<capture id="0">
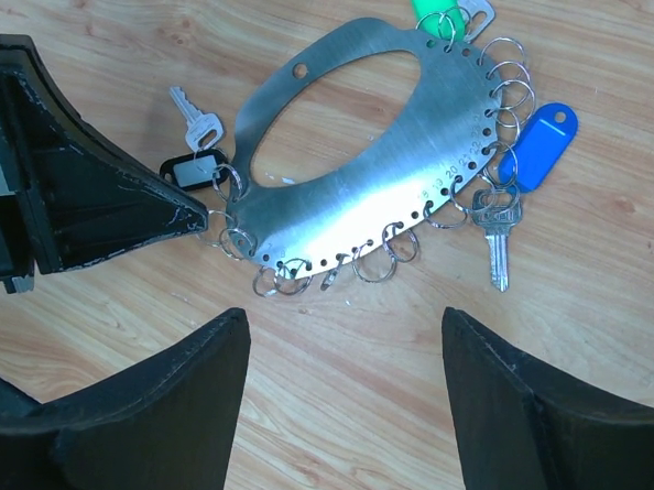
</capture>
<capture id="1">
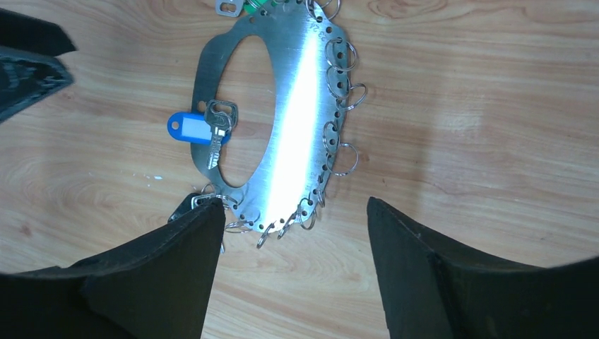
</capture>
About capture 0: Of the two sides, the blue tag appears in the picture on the right.
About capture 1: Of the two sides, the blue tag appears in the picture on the left.
